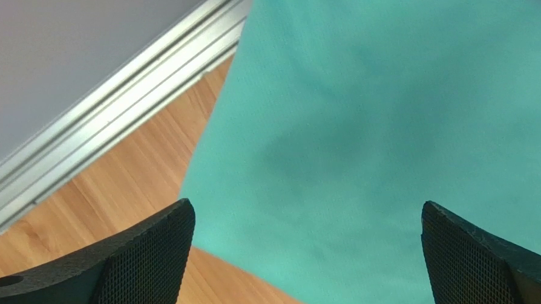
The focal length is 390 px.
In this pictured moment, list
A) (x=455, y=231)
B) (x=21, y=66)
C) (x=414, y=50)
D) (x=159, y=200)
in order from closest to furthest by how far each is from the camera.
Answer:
1. (x=455, y=231)
2. (x=414, y=50)
3. (x=21, y=66)
4. (x=159, y=200)

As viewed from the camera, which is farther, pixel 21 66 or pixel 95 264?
pixel 21 66

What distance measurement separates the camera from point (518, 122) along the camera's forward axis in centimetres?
18.7

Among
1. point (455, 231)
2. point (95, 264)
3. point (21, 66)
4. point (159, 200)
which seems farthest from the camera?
point (159, 200)

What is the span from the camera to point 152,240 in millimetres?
113

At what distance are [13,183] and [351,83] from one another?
289mm

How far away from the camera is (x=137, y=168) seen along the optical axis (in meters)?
0.312

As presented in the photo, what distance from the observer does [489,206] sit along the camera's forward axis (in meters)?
0.195

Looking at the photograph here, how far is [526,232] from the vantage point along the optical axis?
0.626 feet

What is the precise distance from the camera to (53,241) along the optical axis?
0.332 m

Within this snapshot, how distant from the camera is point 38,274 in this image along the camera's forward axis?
8.4cm

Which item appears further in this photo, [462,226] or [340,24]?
[340,24]

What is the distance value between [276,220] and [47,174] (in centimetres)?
21.4

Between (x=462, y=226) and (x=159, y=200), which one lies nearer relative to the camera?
(x=462, y=226)

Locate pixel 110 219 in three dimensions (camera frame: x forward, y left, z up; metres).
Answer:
(0.321, 0.125, -0.054)

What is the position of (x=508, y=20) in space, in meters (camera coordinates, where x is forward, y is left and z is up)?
(0.186, -0.119, 0.066)

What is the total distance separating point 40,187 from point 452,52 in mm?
322

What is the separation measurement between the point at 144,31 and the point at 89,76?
53 mm

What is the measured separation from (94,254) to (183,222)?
45 millimetres

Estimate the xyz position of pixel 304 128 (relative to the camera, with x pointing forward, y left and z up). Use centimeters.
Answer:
(21.5, -1.9, 1.3)

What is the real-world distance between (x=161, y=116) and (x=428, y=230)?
0.223 m

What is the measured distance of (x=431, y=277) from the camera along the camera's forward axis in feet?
0.428

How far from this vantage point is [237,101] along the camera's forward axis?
0.732 feet
